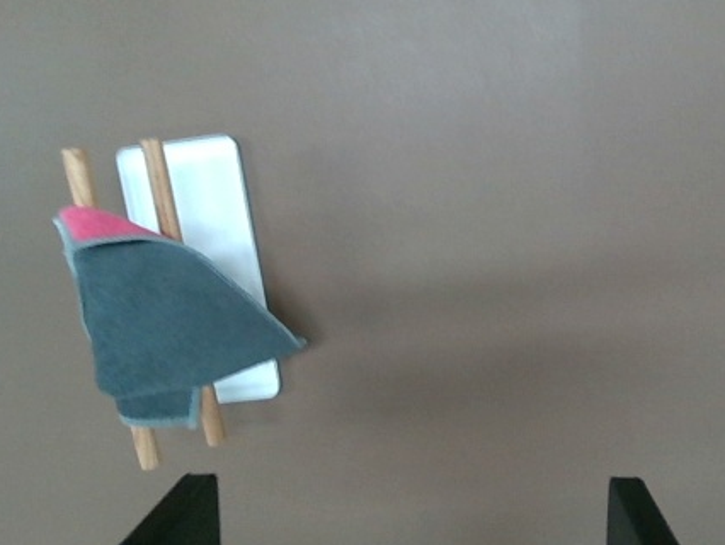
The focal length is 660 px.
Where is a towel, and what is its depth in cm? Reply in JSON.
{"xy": [172, 326], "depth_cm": 48.1}
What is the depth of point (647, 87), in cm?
55.9
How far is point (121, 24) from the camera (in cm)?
55.8
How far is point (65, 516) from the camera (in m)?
0.644
